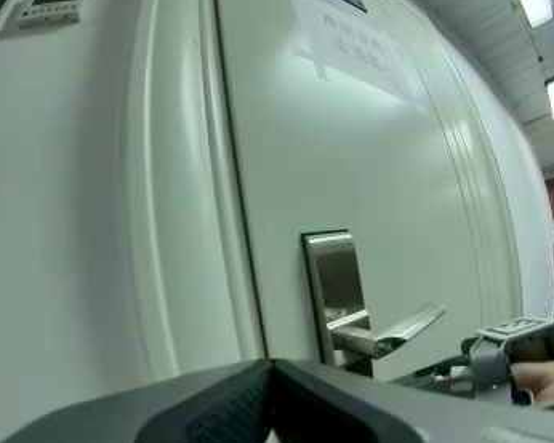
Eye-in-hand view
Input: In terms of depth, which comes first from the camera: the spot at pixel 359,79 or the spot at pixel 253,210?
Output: the spot at pixel 253,210
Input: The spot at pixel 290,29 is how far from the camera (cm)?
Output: approximately 34.1 cm
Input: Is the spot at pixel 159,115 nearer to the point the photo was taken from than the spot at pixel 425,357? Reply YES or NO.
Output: YES
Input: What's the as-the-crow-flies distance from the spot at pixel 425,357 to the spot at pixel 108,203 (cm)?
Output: approximately 47.0 cm
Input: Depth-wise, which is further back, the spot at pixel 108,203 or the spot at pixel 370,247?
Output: the spot at pixel 370,247
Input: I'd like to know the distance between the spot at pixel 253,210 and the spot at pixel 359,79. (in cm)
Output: approximately 33.3 cm
